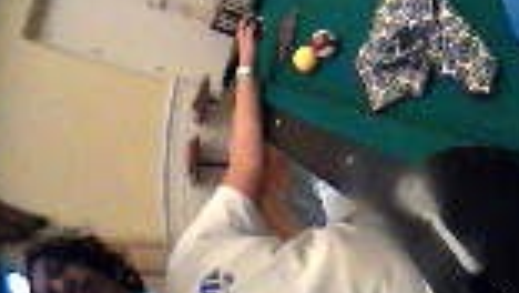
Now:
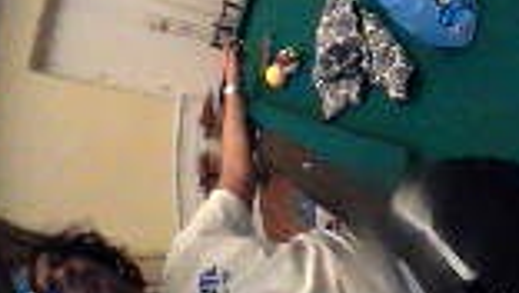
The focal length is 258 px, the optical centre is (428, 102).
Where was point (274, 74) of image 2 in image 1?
[304, 58]
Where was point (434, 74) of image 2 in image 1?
[515, 71]
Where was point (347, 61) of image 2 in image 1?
[412, 48]
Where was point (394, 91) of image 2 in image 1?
[476, 84]
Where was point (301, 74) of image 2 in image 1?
[336, 60]
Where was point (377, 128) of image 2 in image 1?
[443, 123]
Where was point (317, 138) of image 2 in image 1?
[368, 130]
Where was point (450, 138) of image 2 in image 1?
out of view
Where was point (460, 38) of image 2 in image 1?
out of view
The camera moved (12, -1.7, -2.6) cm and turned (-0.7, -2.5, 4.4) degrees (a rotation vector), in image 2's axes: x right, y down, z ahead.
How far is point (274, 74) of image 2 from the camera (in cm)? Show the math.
In image 1: (304, 58)
Lens distortion: too large to triangulate
Estimated depth: about 57.0 cm
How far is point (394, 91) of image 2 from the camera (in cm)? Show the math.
In image 1: (476, 84)
Lens distortion: small
Without the rotation = (476, 84) rotated by (0.7, 2.5, -4.4) degrees = (486, 77)
Parallax in x = 486 - 394 = 92 px
Pixels from centre = 486 - 428 = 58 px
Depth = (focal length * move right - pixels from centre * move ahead) / parallax = (258 * 12 - 58 * (-2.6)) / 92 = (3096 - (-150.8)) / 92 = 3246.8 / 92 = 35.3 cm
